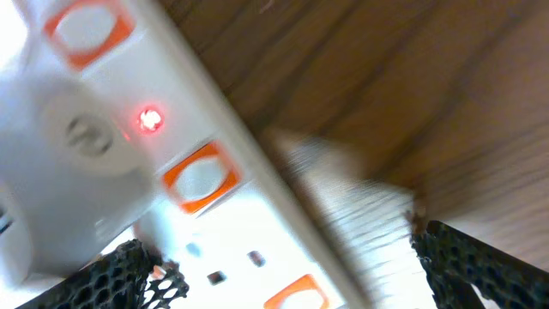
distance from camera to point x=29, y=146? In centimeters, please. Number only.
5.4

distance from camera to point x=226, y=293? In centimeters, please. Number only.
9.3

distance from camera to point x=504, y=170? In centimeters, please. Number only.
8.6

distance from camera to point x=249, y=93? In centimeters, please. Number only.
9.6

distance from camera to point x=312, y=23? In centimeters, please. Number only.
8.5

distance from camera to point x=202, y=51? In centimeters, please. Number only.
9.5

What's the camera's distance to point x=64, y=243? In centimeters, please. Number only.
5.9

